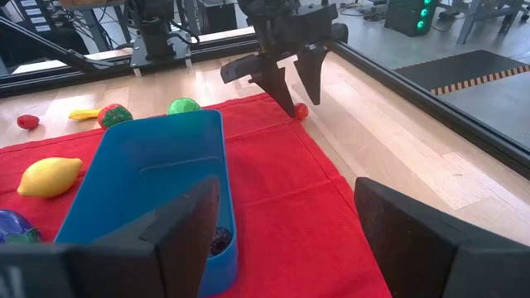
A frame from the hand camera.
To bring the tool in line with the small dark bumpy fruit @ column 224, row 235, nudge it left.
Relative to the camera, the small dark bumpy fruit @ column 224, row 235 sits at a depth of 9.5 inches.
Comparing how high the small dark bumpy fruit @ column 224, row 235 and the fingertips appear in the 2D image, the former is lower.
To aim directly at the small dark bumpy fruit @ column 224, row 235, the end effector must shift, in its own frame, down.
